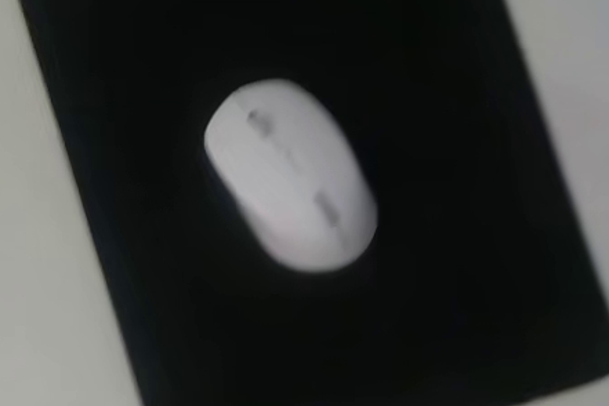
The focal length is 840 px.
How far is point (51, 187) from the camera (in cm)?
43.6
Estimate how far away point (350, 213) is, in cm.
41.1
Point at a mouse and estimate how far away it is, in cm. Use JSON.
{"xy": [279, 152], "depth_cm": 40.9}
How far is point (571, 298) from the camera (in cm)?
43.0
